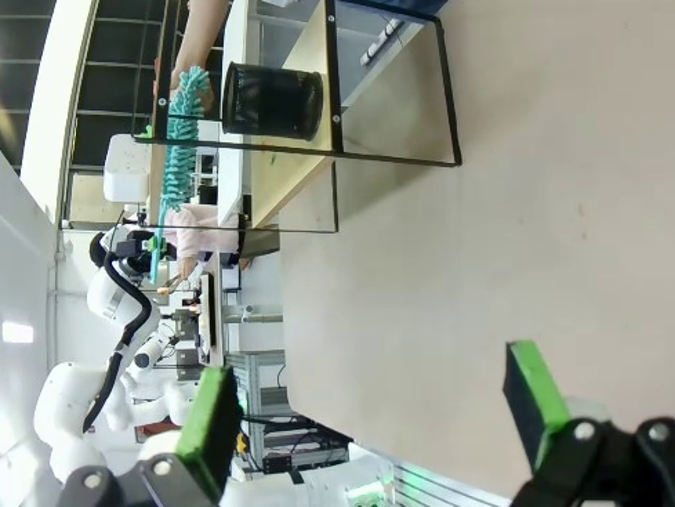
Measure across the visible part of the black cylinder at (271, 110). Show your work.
Physical size ≈ 7.8 cm
Opposite edges: (269, 135), (276, 69)
Size in pixels = √((276 − 269)² + (135 − 69)²) = 66 px
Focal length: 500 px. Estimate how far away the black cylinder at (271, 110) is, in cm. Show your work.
Distance from the camera = focal length × physical size / size in pixels = 500 × 7.8 / 66 = 59.1 cm
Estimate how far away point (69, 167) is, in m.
4.929
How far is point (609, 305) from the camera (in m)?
0.365
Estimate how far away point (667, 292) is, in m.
0.313
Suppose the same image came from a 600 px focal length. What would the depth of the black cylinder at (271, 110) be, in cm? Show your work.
Distance from the camera = focal length × physical size / size in pixels = 600 × 7.8 / 66 = 70.9 cm
